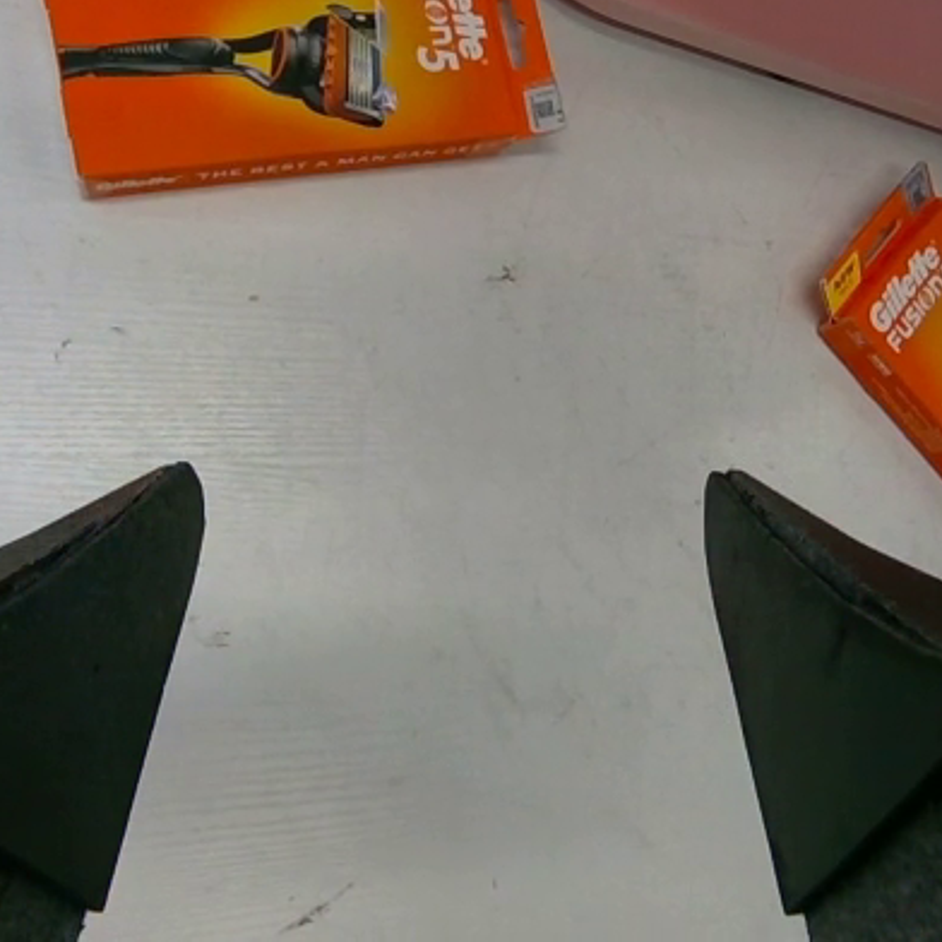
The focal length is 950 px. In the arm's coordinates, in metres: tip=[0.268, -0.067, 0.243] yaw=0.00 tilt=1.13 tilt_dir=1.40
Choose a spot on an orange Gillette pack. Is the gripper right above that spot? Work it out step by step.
Orange Gillette pack: at (938, 323)
Going straight down, the gripper lands at: (287, 539)
Offset right in the image ≈ 0.297 m
Offset up in the image ≈ 0.106 m
Image right, in the arm's axes = (cos(yaw), sin(yaw)) = (cos(0.00), sin(0.00)) = (1.000, 0.000)
Image up, in the arm's axes = (-sin(yaw), cos(yaw)) = (0.000, 1.000)
Move = offset right × image right + offset up × image up = 0.297 × (1.000, 0.000) + 0.106 × (0.000, 1.000) = (0.297, 0.106) m
Target = tip + move = (0.268, -0.067) + (0.297, 0.106) = (0.565, 0.039) m
Length of the move = √(0.297² + 0.106²) = 0.315 m
Lined up (within 0.02 m)? 0.315 ≥ 0.02, so no
